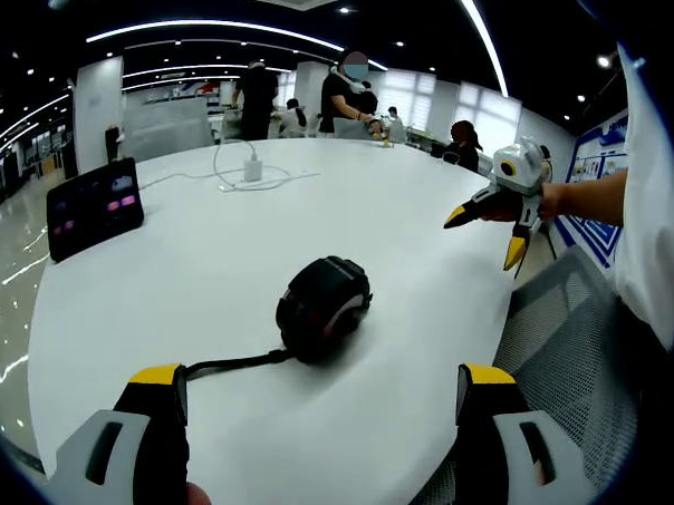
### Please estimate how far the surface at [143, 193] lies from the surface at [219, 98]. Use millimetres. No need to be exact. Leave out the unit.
6675

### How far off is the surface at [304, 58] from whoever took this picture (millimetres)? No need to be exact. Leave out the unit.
4552

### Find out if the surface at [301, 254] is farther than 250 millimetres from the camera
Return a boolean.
True

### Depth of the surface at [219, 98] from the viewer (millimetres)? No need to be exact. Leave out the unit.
4923

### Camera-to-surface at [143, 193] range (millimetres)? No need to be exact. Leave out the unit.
444

